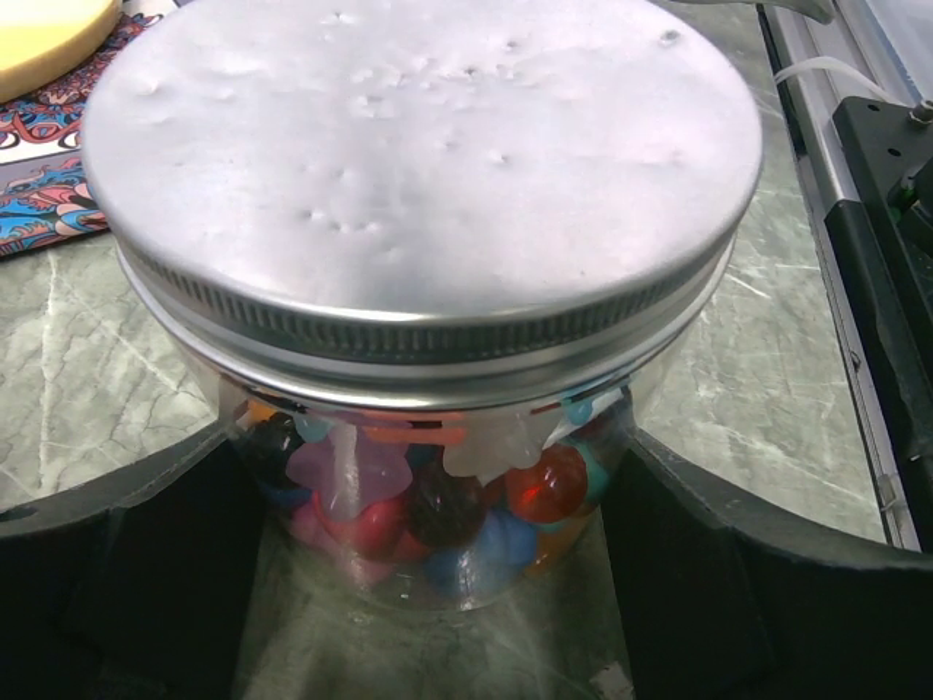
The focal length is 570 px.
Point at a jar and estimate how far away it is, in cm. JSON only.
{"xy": [426, 234], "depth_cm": 5.4}
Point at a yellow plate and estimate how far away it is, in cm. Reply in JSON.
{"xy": [47, 35], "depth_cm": 23.8}
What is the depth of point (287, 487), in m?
0.095
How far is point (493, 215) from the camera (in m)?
0.056
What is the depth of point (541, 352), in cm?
5.4
